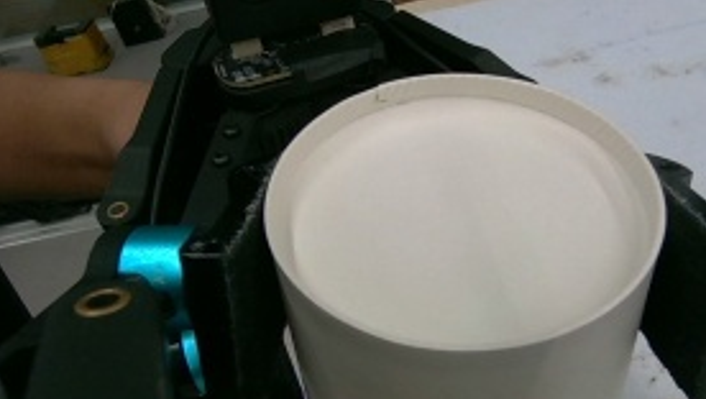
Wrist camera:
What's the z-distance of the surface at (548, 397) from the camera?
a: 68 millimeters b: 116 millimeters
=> a
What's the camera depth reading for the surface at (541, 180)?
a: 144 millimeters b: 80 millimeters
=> b
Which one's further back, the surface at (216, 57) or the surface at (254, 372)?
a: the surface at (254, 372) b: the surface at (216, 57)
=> b
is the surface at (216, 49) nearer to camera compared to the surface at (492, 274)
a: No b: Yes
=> a
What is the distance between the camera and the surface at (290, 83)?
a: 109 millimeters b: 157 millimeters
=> b
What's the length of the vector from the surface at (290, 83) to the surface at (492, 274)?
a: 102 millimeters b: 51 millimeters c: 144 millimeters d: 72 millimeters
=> a
